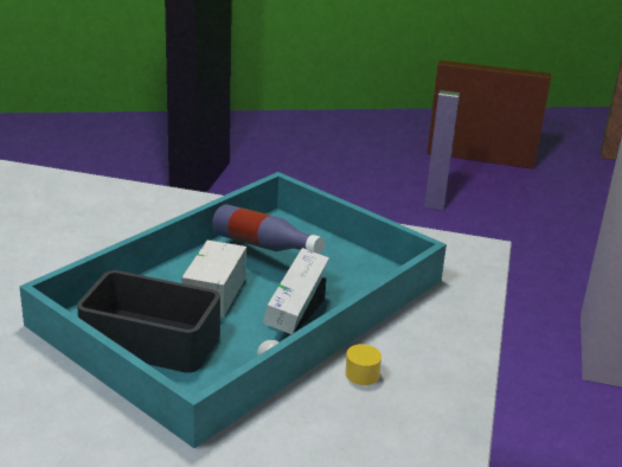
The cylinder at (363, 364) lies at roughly 1.35 metres from the camera.
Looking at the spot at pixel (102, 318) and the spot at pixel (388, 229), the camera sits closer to the spot at pixel (102, 318).
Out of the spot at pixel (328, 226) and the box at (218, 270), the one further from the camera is the spot at pixel (328, 226).
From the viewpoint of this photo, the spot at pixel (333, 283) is 1.60 metres away.
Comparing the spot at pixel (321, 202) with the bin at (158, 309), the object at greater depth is the spot at pixel (321, 202).
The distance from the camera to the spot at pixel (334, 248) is 1.71 metres.
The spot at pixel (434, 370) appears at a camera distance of 1.41 metres.
